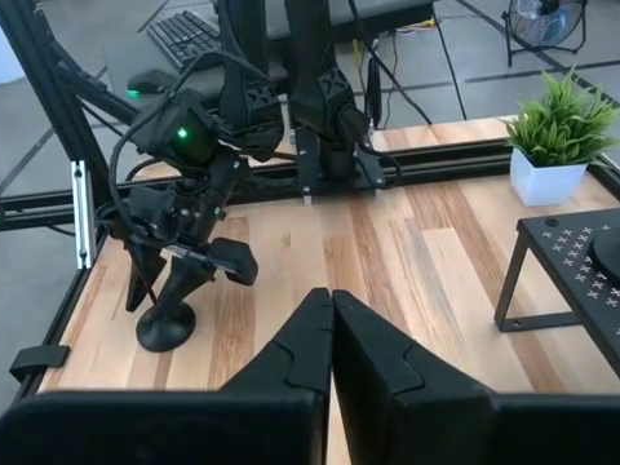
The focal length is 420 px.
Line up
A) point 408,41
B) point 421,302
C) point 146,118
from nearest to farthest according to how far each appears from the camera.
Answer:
point 146,118 → point 421,302 → point 408,41

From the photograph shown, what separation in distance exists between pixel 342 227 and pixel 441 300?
0.544 ft

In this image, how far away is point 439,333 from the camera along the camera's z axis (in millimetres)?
438

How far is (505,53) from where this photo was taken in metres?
3.078

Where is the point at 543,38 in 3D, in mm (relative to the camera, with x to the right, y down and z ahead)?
(1587, -1325, 2918)

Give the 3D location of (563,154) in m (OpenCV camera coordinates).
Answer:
(0.303, -0.093, 0.513)

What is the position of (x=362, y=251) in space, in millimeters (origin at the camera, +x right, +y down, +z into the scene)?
(66, 24, 540)

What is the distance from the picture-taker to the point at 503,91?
265.8 centimetres

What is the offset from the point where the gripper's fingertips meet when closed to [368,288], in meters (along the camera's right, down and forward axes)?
(0.062, 0.047, 0.383)

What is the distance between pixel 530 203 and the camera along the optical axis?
22.59 inches

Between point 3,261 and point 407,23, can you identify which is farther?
point 3,261

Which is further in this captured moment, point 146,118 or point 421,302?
point 421,302

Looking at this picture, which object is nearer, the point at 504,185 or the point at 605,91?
the point at 504,185

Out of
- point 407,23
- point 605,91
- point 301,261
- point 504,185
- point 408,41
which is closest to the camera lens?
point 301,261

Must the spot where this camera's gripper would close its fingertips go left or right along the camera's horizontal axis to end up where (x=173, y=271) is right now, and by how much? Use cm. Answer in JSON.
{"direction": "left", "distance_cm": 14.8}

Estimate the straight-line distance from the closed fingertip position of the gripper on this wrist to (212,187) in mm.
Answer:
348

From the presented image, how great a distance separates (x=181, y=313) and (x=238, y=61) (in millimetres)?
278

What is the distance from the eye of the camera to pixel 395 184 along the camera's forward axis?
24.96 inches

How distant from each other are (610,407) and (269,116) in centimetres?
45.5

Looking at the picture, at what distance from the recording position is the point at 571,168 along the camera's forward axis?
52.2cm

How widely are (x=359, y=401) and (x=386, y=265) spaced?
1.478ft

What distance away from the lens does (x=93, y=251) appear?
22.27 inches

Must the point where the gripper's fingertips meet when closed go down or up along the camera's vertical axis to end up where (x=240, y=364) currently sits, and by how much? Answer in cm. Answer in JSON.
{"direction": "down", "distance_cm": 11.7}

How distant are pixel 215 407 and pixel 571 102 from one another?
0.583 m

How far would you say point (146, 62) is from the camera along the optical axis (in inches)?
36.19

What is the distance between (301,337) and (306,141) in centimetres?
63.9

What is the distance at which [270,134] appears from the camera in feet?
1.537
